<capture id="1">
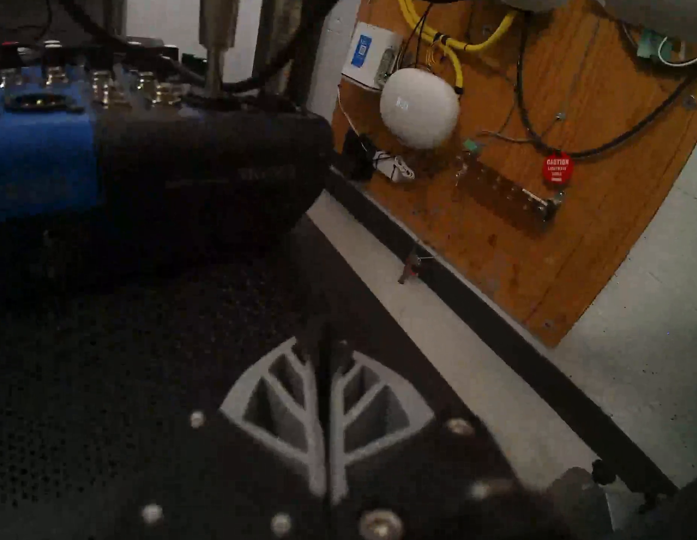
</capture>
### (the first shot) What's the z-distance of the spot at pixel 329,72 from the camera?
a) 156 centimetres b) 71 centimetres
a

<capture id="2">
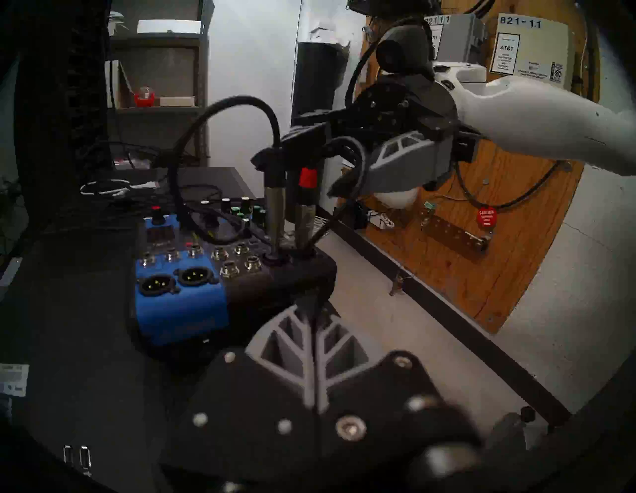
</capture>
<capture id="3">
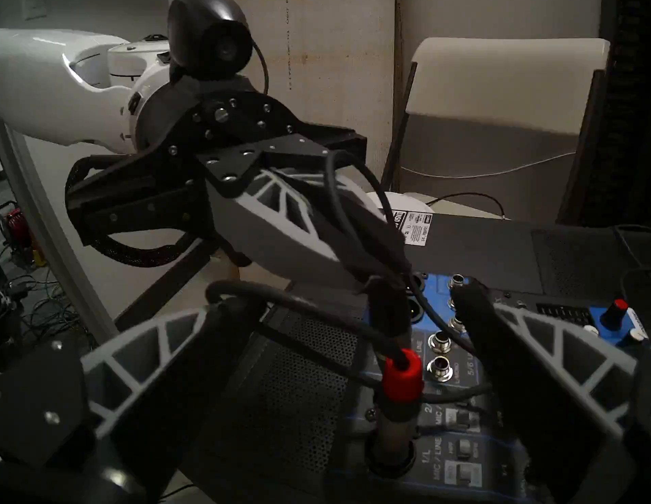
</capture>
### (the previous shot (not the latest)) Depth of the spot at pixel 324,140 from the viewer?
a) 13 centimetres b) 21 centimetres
b

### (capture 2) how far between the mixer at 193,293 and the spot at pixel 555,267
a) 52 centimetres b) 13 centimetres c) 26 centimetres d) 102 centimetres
d

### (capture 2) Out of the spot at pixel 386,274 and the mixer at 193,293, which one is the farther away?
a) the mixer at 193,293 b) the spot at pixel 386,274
b

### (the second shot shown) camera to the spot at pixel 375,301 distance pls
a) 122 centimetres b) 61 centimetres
a

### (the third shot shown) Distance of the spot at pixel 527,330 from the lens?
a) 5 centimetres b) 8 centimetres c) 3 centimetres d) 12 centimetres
b

